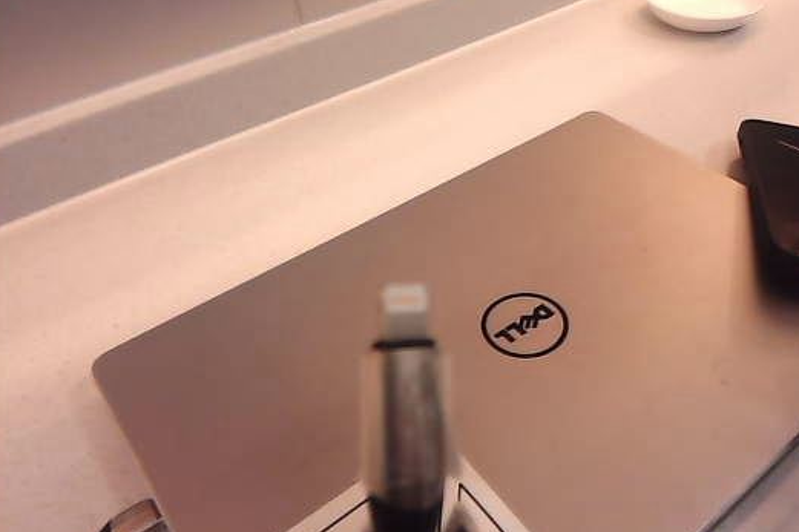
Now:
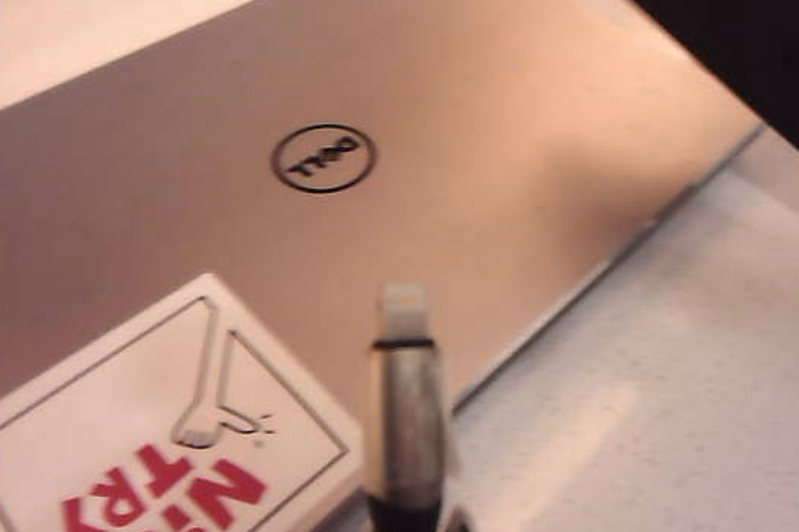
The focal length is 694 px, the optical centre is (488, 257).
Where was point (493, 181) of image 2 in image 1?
[677, 352]
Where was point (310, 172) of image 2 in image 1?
[513, 337]
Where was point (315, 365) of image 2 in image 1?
[534, 524]
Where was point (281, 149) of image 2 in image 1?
[487, 315]
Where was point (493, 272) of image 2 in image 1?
[686, 442]
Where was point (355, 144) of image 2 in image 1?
[550, 312]
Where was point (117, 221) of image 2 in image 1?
[358, 377]
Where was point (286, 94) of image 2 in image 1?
[487, 264]
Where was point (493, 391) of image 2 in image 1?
out of view
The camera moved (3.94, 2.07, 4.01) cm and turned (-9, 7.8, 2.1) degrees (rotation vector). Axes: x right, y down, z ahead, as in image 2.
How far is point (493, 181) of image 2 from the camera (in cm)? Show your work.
Same point in image 1: (677, 352)
Lens distortion: small
Corrected for the turn = (677, 352) rotated by (9, -7.8, -2.1) degrees = (579, 236)
Disparity in x = 579 - 493 = 86 px
Pixels from centre = 579 - 488 = 91 px
Depth = (focal length * move right - pixels from centre * move ahead) / disparity = (694 * 3.94 - 91 * 4.01) / 86 = (2734.36 - 364.91) / 86 = 2369.45 / 86 = 27.6 cm
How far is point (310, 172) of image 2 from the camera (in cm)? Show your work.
Same point in image 1: (513, 337)
Lens distortion: small
Corrected for the turn = (513, 337) rotated by (9, -7.8, -2.1) degrees = (419, 228)
Disparity in x = 419 - 310 = 109 px
Pixels from centre = 419 - 488 = -69 px
Depth = (focal length * move right - pixels from centre * move ahead) / disparity = (694 * 3.94 - (-69) * 4.01) / 109 = (2734.36 - (-276.69)) / 109 = 3011.05 / 109 = 27.6 cm
